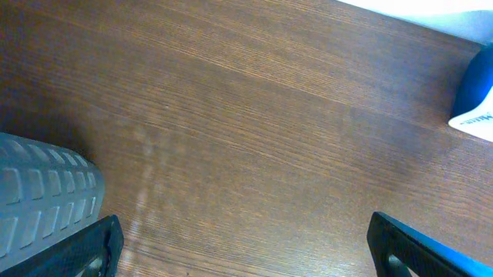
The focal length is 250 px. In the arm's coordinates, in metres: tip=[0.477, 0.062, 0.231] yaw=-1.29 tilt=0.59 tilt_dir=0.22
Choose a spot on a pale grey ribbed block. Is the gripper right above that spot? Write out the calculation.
Pale grey ribbed block: at (46, 200)
Where the gripper would land: (238, 188)
Offset right in the picture ≈ -0.155 m
Offset up in the picture ≈ -0.003 m
Picture right, in the arm's axes = (cos(yaw), sin(yaw)) = (cos(-1.29), sin(-1.29)) = (0.277, -0.961)
Picture up, in the arm's axes = (-sin(yaw), cos(yaw)) = (0.961, 0.277)
Move = offset right · picture right + offset up · picture up = -0.155 · (0.277, -0.961) + (-0.003) · (0.961, 0.277) = (-0.046, 0.148) m
Target = tip + move = (0.477, 0.062) + (-0.046, 0.148) = (0.431, 0.210) m
Distance to move = √((-0.046)² + 0.148²) = 0.155 m
Lined up (within 0.02 m)? 0.155 ≥ 0.02, so no
